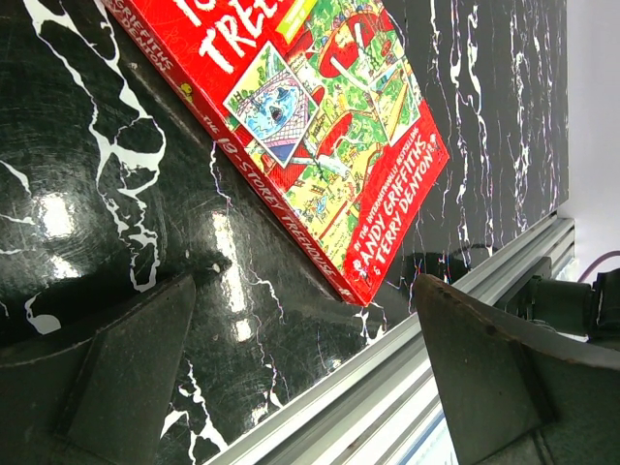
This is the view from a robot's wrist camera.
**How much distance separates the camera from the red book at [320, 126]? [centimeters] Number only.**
18.1

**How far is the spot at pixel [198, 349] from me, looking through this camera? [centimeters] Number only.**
15.8

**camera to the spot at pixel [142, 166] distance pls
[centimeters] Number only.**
13.9

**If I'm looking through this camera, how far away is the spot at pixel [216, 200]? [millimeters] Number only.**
162

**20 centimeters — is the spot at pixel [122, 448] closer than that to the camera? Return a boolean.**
true

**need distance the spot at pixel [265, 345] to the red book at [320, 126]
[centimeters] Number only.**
10.9

